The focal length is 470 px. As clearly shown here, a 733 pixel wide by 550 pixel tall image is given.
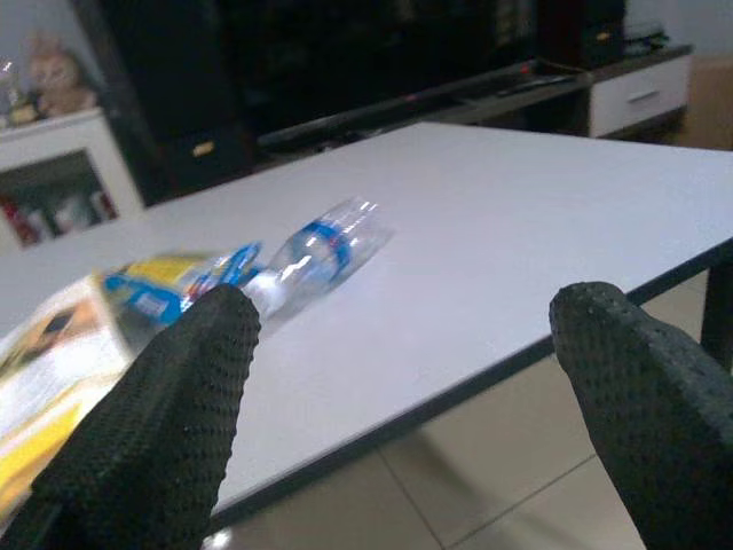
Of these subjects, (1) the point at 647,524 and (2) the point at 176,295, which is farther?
(2) the point at 176,295

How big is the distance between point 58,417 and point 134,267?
0.673 feet

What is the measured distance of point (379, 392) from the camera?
269mm

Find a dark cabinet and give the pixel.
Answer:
[559,111]

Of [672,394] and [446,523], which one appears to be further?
[446,523]

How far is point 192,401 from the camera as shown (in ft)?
0.227

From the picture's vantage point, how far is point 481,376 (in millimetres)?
267

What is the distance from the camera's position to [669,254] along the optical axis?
0.332 metres

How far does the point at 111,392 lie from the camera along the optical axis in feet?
0.218

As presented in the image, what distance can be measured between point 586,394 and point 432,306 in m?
0.254

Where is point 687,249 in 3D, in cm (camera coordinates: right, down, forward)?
(23.2, -1.9, 33.3)

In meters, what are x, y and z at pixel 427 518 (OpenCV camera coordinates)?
(0.122, 0.492, 0.937)

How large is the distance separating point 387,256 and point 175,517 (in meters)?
0.367

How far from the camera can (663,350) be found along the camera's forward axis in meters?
0.068

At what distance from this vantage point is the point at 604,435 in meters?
0.079

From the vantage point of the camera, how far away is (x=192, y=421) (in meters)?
0.068

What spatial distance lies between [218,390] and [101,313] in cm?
30.2

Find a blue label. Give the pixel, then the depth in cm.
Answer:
[313, 248], 37.9 cm

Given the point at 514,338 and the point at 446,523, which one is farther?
the point at 446,523
